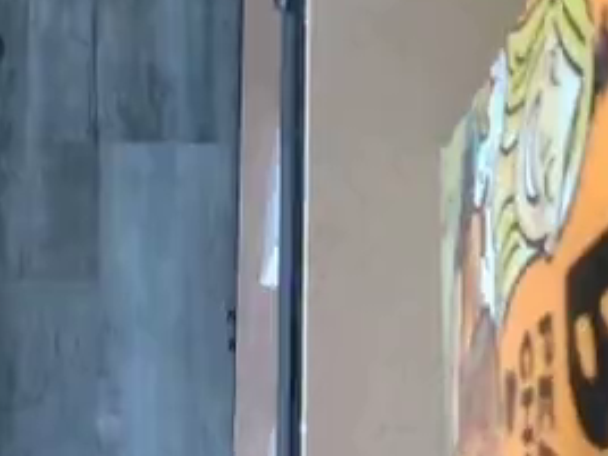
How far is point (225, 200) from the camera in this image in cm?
98.9

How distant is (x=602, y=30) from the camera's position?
0.14m

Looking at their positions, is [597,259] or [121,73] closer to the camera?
[597,259]

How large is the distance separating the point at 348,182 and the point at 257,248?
643 millimetres

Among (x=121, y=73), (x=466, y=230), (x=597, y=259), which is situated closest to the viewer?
(x=597, y=259)

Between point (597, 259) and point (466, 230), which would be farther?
point (466, 230)

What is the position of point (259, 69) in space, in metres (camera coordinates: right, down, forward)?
(-0.030, -0.109, 0.935)

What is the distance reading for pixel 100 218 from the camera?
3.223 feet

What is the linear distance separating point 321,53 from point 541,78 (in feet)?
0.36

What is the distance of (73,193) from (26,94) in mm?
81

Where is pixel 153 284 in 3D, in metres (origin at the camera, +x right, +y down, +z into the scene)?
(-0.106, 0.040, 0.975)

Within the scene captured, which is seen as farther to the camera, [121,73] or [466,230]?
[121,73]

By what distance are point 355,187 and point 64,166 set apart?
745mm

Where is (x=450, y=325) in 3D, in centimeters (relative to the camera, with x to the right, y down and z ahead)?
(2.6, 1.7, 24.3)

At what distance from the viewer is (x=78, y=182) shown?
38.84 inches

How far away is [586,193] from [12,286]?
2.834ft

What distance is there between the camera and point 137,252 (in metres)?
0.98

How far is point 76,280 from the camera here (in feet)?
3.19

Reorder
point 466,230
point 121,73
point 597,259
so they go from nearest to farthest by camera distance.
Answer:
1. point 597,259
2. point 466,230
3. point 121,73

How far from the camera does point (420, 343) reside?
0.26 m

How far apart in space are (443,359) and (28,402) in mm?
735

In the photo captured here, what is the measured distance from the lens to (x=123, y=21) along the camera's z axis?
1.01m

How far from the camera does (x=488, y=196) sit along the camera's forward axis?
200 millimetres
